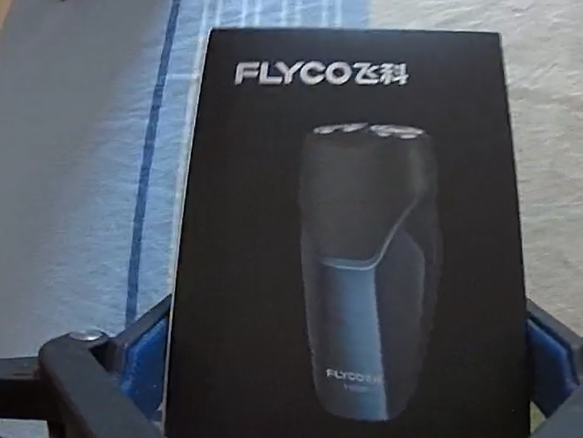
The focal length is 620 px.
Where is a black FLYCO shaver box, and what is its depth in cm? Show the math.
Pixel: (348, 307)
Edges: (179, 253), (520, 253)
Span in pixels = 520 - 179 = 341 px
Real span ~ 6.9 cm
Depth = focal length * real span / span in pixels = 620 * 6.9 / 341 = 12.5 cm
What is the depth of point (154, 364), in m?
0.113
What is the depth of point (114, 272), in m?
0.175
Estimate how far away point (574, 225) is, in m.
0.183
